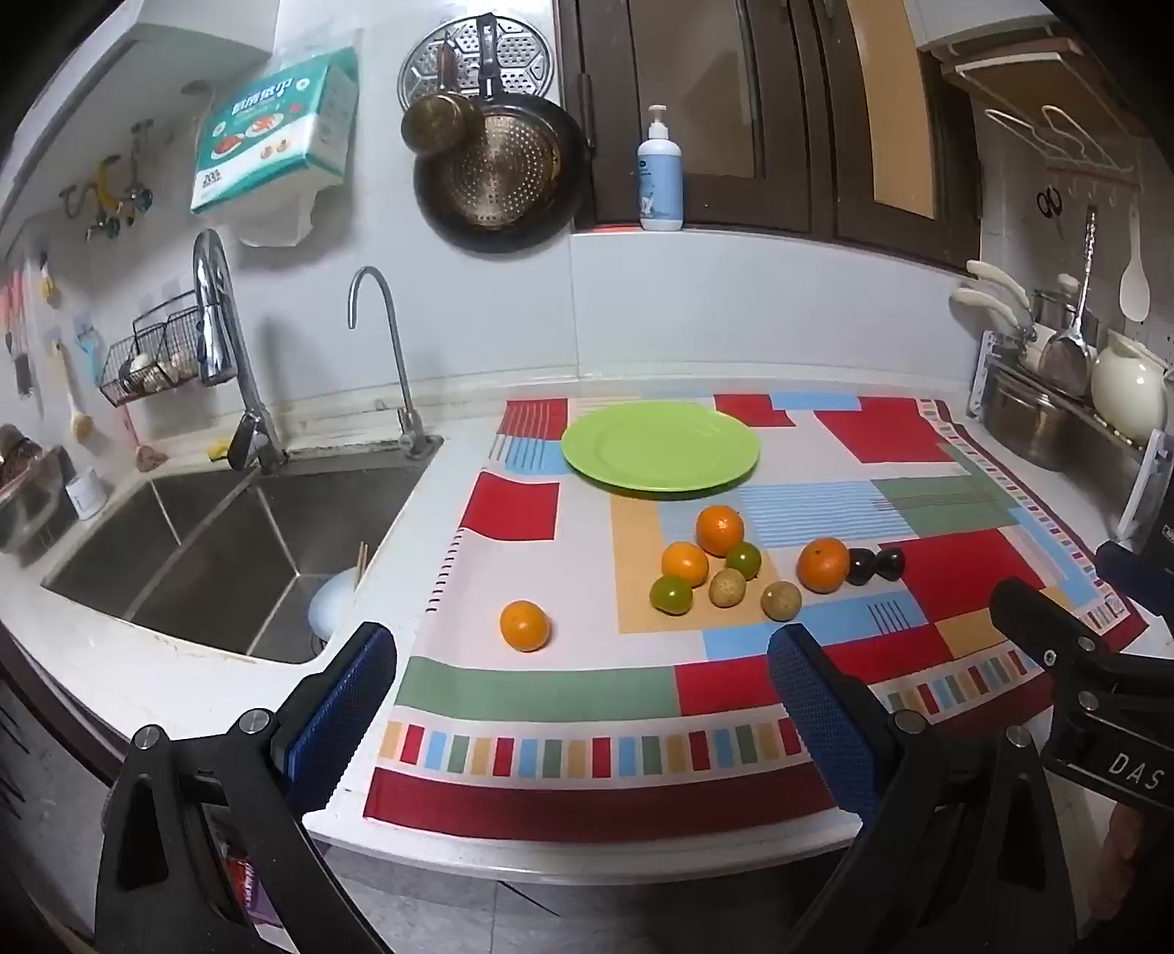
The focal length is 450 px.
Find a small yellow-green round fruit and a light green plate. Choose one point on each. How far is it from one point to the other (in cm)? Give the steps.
Small yellow-green round fruit: at (780, 597), depth ≈ 27.5 cm
Light green plate: at (642, 445), depth ≈ 50.5 cm
Offset in the image plane ≈ 14.1 cm
Depth offset = 50.5 - 27.5 = 23.0 cm
Straight-line distance = sqrt(offset in the image plane^2 + depth offset^2) = sqrt(14.1^2 + 23.0^2) = 27.0 cm
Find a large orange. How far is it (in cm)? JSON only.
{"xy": [821, 568], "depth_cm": 28.6}
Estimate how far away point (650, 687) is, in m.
0.251
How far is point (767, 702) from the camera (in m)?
0.231
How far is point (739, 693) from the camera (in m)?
0.239
